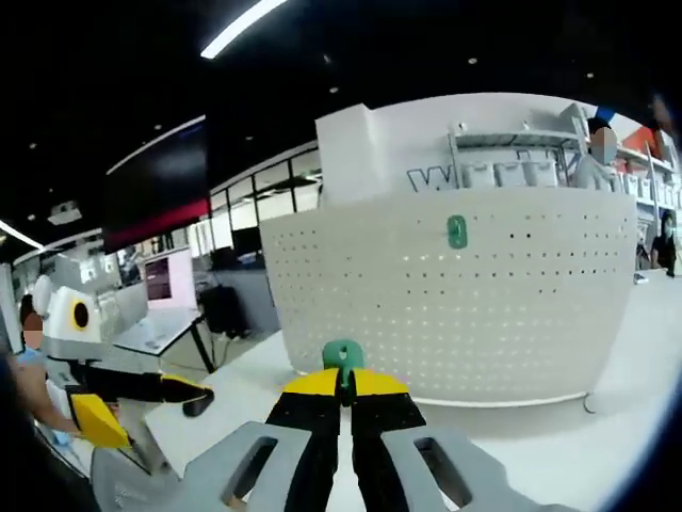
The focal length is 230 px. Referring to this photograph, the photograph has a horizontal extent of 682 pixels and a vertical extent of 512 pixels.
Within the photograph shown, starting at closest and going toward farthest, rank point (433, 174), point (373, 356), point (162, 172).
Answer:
point (373, 356)
point (162, 172)
point (433, 174)

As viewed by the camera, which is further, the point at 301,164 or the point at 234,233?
the point at 301,164

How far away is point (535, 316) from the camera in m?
0.24

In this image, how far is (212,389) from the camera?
437mm

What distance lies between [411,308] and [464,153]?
255.4 cm

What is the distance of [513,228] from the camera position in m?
0.23

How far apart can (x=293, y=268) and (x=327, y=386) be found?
1.167 feet

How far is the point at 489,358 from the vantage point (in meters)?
0.28

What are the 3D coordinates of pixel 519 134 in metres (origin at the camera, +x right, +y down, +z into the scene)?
(1.701, -1.264, 1.428)

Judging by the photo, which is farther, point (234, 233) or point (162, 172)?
point (234, 233)

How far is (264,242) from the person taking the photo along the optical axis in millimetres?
451

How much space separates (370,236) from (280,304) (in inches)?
10.16

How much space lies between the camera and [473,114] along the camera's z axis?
194.0 centimetres

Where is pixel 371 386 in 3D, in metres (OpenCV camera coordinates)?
(0.011, 0.051, 0.085)

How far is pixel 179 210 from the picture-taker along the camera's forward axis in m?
0.54

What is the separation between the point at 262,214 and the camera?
14.465 feet

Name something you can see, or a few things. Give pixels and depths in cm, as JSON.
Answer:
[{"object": "board", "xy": [449, 308], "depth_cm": 30.3}]

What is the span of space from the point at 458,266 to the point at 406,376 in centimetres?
22.1
